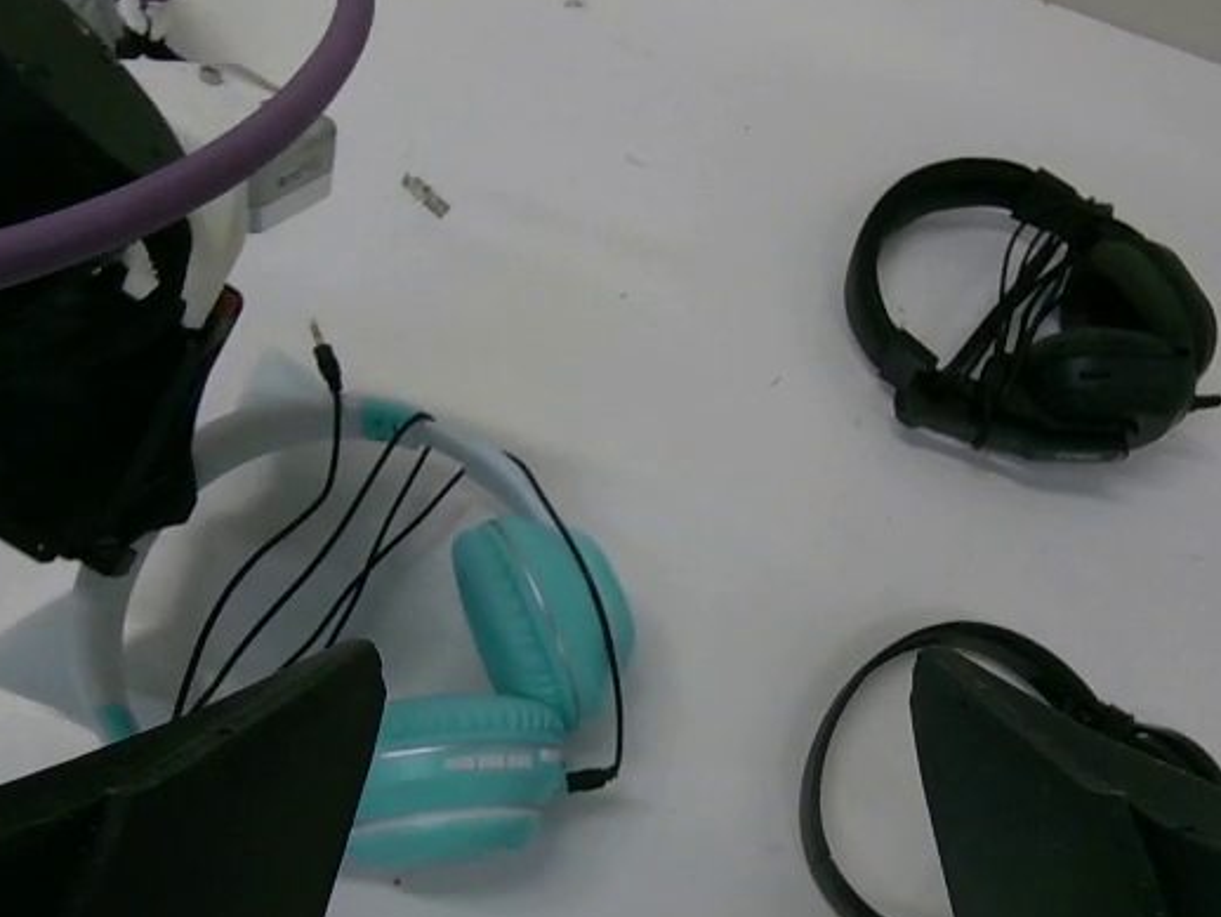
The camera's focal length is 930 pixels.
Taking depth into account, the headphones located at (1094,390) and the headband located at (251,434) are 37.0 cm apart.
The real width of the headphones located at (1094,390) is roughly 17.5 cm.
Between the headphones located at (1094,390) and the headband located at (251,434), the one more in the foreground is the headband.
